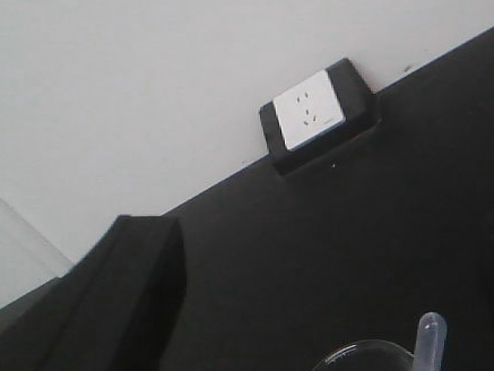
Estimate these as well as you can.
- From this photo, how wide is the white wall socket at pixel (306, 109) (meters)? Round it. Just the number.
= 0.09
